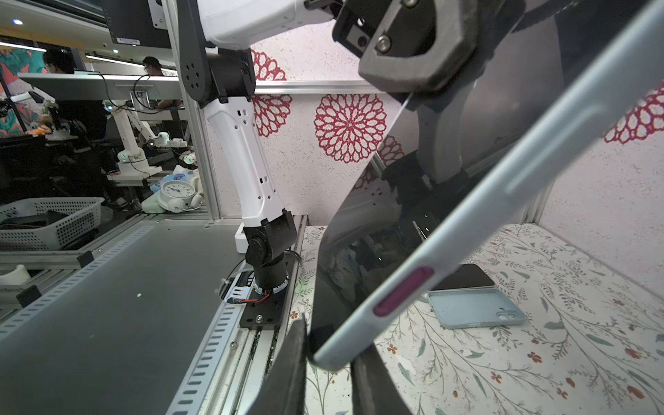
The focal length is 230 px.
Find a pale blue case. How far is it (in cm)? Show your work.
Pixel: (476, 307)
Edges: (433, 310), (515, 305)
Apparent size = √((515 - 433)² + (310 - 305)²) = 82 px
Real size ≈ 15.6 cm
Depth = focal length · real size / apparent size = 230 · 15.6 / 82 = 43.8 cm
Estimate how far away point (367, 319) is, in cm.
7.0
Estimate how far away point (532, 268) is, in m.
0.526
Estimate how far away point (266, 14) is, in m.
0.262
